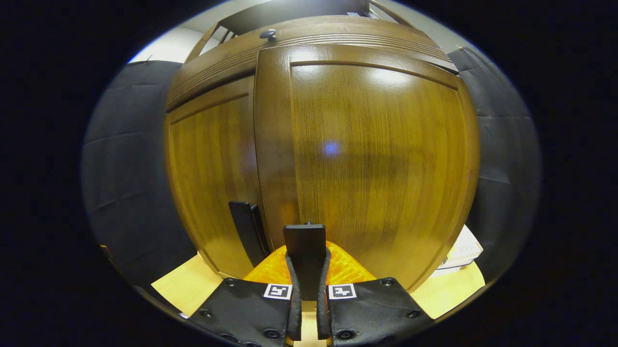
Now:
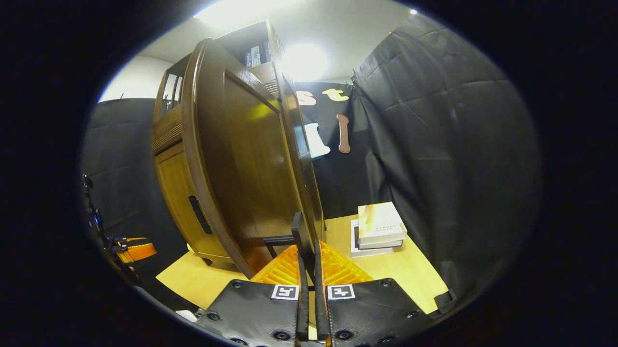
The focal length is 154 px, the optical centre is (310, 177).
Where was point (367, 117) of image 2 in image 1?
hidden
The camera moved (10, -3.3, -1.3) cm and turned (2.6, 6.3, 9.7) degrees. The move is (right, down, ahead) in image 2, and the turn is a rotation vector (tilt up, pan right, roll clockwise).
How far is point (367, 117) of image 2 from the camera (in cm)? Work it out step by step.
In image 1: hidden, so can't triangulate
Estimated depth ≈ 110.1 cm
